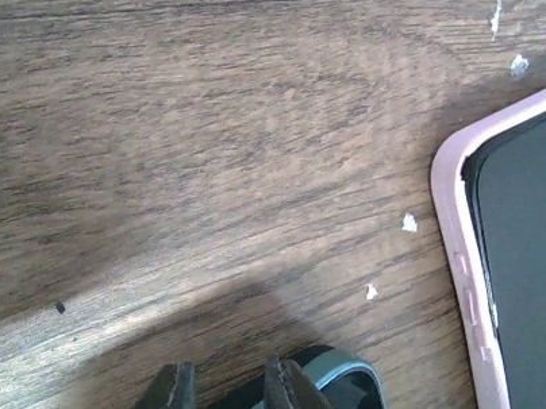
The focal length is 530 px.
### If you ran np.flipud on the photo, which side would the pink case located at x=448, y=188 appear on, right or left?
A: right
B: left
A

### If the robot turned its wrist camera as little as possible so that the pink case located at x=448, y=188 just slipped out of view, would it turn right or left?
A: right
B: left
B

